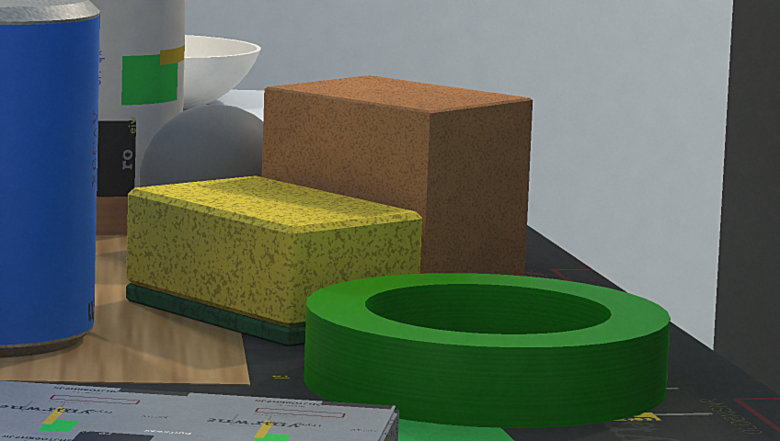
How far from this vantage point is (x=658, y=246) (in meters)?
4.049

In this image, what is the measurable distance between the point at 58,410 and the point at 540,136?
3.389 meters

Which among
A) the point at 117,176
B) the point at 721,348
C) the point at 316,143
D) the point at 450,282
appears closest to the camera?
the point at 450,282

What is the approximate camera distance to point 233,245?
965 mm

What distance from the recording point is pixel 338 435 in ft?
2.529

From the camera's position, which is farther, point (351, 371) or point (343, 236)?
point (343, 236)

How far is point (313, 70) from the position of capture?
4419 millimetres

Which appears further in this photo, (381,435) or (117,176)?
(117,176)

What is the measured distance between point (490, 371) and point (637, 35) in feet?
10.529

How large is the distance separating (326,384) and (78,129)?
11.7 cm

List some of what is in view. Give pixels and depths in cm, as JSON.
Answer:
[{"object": "sponge", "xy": [258, 251], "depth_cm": 95.6}]

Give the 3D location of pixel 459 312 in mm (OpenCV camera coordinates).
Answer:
(22, 30, 944)

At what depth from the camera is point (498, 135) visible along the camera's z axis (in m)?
1.022

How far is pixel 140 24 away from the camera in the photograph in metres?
1.126

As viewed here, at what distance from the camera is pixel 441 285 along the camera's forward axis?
3.086ft

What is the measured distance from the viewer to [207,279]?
0.977 meters

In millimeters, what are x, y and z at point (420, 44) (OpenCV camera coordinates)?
(45, -256, 4280)

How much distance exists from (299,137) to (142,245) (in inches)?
2.77
